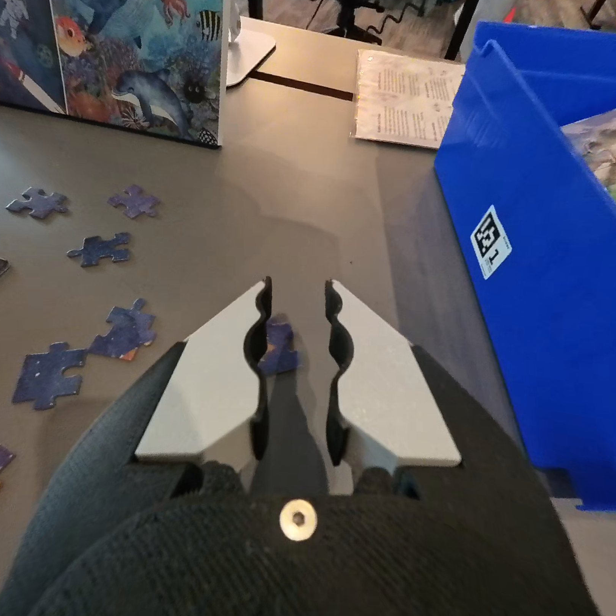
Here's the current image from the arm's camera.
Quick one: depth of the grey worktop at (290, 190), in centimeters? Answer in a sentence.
The camera sees the grey worktop at (290, 190) at a depth of 26.5 cm.

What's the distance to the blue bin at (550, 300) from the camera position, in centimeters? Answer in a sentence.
In camera coordinates, the blue bin at (550, 300) has a depth of 15.1 cm.

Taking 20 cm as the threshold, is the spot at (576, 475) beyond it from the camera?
No

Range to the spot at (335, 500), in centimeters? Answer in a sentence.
The spot at (335, 500) is at a depth of 5.3 cm.

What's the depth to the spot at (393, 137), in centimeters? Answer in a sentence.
The spot at (393, 137) appears at a camera distance of 31.5 cm.

